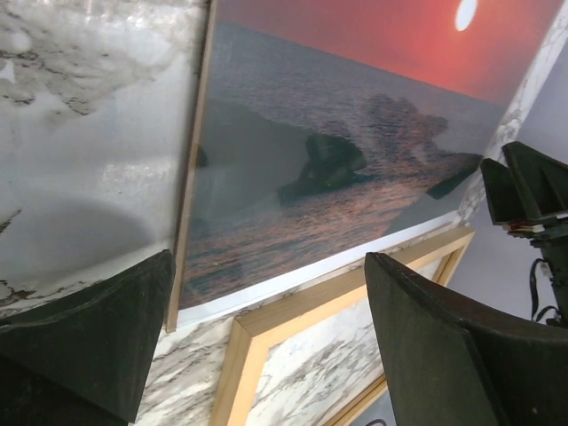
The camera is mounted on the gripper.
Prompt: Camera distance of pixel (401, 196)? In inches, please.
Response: 12.2 inches

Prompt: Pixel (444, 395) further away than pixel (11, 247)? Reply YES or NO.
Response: NO

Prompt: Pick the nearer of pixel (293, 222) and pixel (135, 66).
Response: pixel (135, 66)

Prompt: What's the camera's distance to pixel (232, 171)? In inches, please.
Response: 6.5 inches

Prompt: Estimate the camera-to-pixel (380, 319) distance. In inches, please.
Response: 5.0 inches

